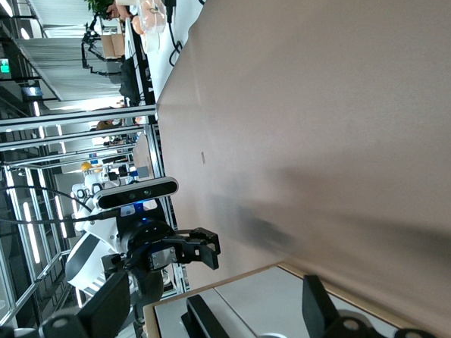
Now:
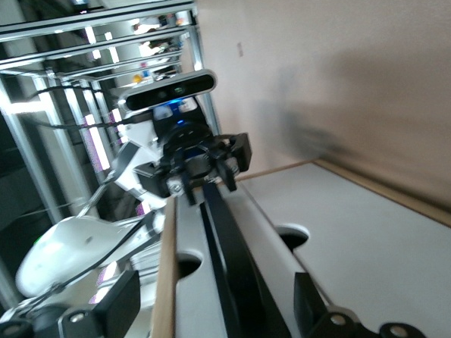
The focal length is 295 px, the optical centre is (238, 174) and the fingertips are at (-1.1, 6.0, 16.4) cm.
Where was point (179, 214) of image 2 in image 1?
[161, 328]
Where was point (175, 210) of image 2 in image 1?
[157, 322]
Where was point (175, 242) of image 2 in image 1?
out of view
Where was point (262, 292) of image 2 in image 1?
out of view
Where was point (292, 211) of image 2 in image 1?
[270, 320]
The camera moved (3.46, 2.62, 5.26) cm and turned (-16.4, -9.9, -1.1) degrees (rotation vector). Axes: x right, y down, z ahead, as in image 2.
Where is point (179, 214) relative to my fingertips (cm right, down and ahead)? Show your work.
Same point in image 1: (161, 328)
Lens distortion: small
With the camera's turn undone = (161, 328) rotated by (16.4, 9.9, 1.1) degrees = (217, 229)
Parallax in x = 217 - 179 = 38 px
Pixels from centre = 217 - 238 = -21 px
Depth = (focal length × move right - pixels from centre × move ahead) / parallax = (295 × 3.46 - (-21) × 5.26) / 38 = (1020.7 - (-110.46)) / 38 = 1131.16 / 38 = 29.8 cm
Right of the camera = (x - centre x) × depth / focal length = (179 - 238) × 29.8 / 295 = -6.0 cm
Down from the camera = (y - centre y) × depth / focal length = (214 - 174) × 29.8 / 295 = 4.0 cm
Offset = (right, down, depth) - fingertips = (-6.0, 4.0, 29.8) - (-1.1, 6.0, 16.4) = (-4.9, -2.0, 13.4) cm
Between the fingers? no
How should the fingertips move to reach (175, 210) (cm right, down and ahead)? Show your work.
Same point in image 1: (157, 322)
Lens distortion: small
With the camera's turn undone = (157, 322) rotated by (16.4, 9.9, 1.1) degrees = (213, 224)
Parallax in x = 213 - 175 = 38 px
Pixels from centre = 213 - 238 = -25 px
Depth = (focal length × move right - pixels from centre × move ahead) / parallax = (295 × 3.46 - (-25) × 5.26) / 38 = (1020.7 - (-131.5)) / 38 = 1152.2 / 38 = 30.3 cm
Right of the camera = (x - centre x) × depth / focal length = (175 - 238) × 30.3 / 295 = -6.5 cm
Down from the camera = (y - centre y) × depth / focal length = (210 - 174) × 30.3 / 295 = 3.7 cm
Offset = (right, down, depth) - fingertips = (-6.5, 3.7, 30.3) - (-1.1, 6.0, 16.4) = (-5.4, -2.3, 13.9) cm
Between the fingers? no
